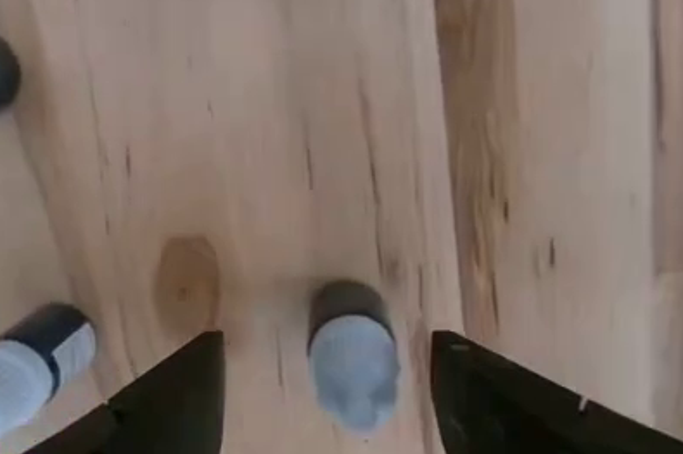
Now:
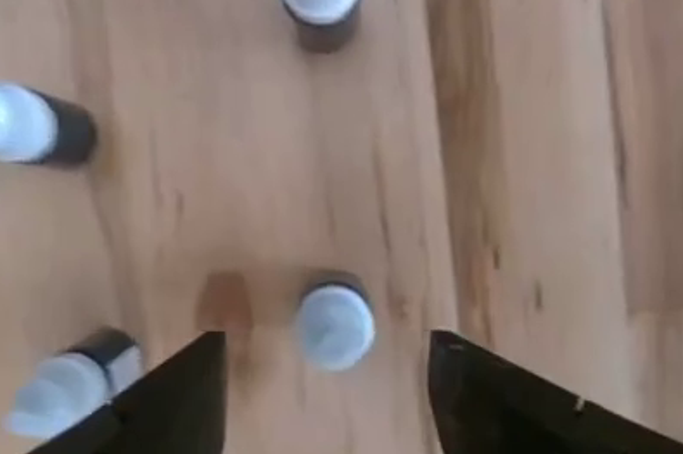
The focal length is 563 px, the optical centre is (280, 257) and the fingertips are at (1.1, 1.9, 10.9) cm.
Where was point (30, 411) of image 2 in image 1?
out of view
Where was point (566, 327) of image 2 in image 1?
[582, 292]
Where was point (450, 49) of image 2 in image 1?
out of view
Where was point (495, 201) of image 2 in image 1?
[505, 147]
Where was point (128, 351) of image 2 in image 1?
[78, 332]
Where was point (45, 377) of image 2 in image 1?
out of view
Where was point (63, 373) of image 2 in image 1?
out of view
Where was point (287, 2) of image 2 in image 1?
out of view
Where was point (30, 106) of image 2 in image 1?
out of view
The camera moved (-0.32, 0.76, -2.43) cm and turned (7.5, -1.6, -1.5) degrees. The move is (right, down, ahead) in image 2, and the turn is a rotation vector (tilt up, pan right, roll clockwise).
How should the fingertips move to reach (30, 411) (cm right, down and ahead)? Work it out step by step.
Match in image 1: out of view, so can't triangulate
Estimated depth ≈ 12.4 cm
Right of the camera = (x − centre x) × depth ÷ focal length = (30 − 280) × 12.4 ÷ 563 = -5.5 cm
Down from the camera = (y − centre y) × depth ÷ focal length = (411 − 257) × 12.4 ÷ 563 = 3.4 cm
Offset = (right, down, depth) − fingertips = (-5.5, 3.4, 12.4) − (1.1, 1.9, 10.9) = (-6.6, 1.5, 1.5) cm
Is that point where the fingertips would close? no
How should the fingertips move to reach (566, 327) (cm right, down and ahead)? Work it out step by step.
Match in image 1: (582, 292)
Lens distortion: small
Corrected for the turn = (582, 292) rotated by (-7.5, 1.6, 1.5) degrees = (606, 377)
Parallax in y = 377 − 327 = 50 px
Pixels from centre = 377 − 257 = 120 px
Depth = (focal length × move down − pixels from centre × move ahead) ÷ parallax = (563 × 0.76 − 120 × (-2.43)) ÷ 50 = (427.88 − (-291.6)) ÷ 50 = 719.48 ÷ 50 = 14.4 cm
Right of the camera = (x − centre x) × depth ÷ focal length = (566 − 280) × 14.4 ÷ 563 = 7.3 cm
Down from the camera = (y − centre y) × depth ÷ focal length = (327 − 257) × 14.4 ÷ 563 = 1.8 cm
Offset = (right, down, depth) − fingertips = (7.3, 1.8, 14.4) − (1.1, 1.9, 10.9) = (6.2, -0.1, 3.5) cm
Is that point where the fingertips would close? no
